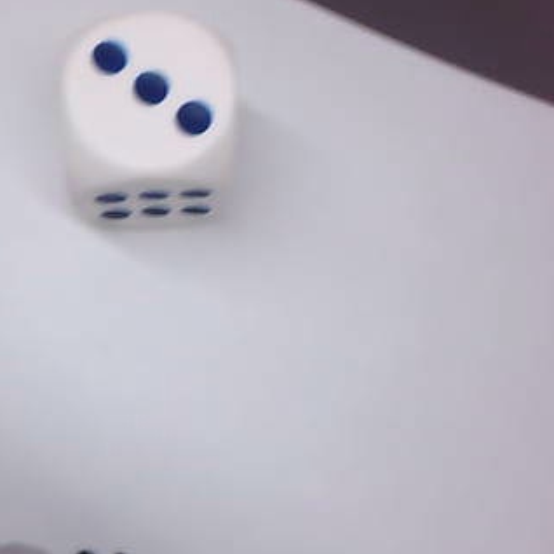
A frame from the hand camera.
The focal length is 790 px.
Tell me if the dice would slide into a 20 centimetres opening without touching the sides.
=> yes
